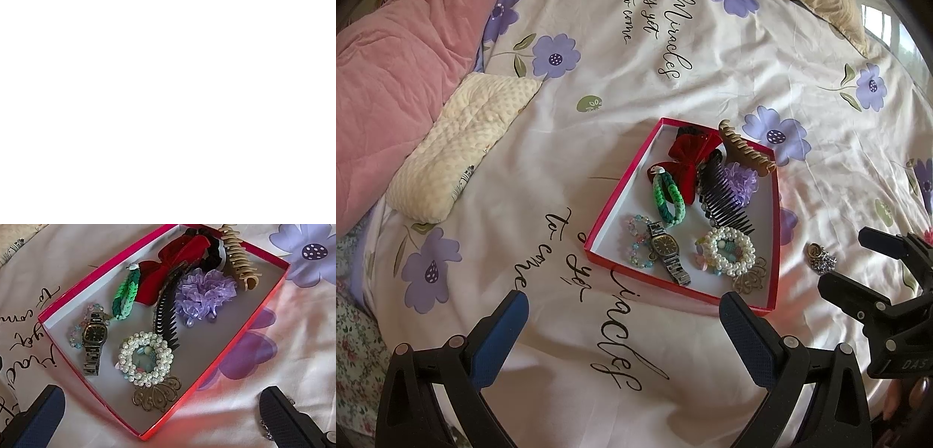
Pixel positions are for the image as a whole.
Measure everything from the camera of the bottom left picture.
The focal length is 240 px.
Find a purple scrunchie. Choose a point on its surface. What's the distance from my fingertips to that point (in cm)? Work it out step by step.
Where the fingertips would meet: at (161, 385), depth ≈ 12.9 cm
Purple scrunchie: at (205, 291), depth ≈ 27.5 cm
Ahead = object depth − fingertip depth = 27.5 − 12.9 = 14.6 cm
Right of the fingertips ≈ 5.2 cm
Down from the fingertips ≈ -6.9 cm
Straight-line distance = √(ahead² + right² + down²) = √(14.6² + 5.2² + (-6.9)²) = 17.0 cm
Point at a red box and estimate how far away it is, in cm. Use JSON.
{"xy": [93, 282], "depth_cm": 33.5}
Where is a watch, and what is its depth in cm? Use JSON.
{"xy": [95, 341], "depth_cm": 27.2}
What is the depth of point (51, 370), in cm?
25.5
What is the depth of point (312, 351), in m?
0.226
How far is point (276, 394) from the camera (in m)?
0.089
